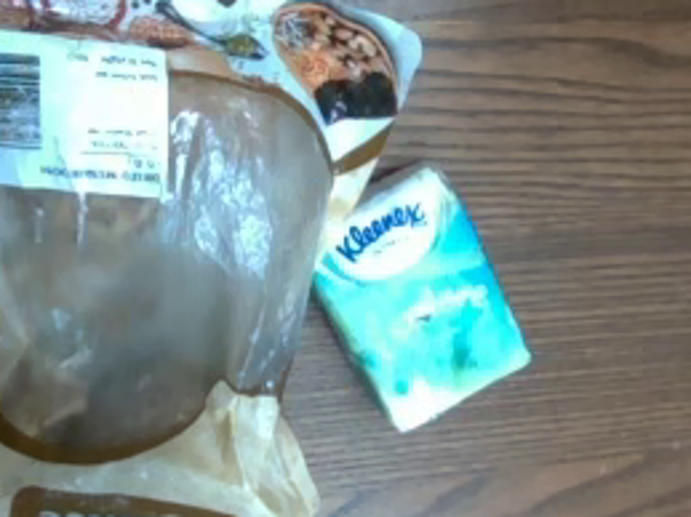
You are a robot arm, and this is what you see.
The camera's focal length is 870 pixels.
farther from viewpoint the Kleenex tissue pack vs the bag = Kleenex tissue pack
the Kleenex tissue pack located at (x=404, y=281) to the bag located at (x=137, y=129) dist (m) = 0.10
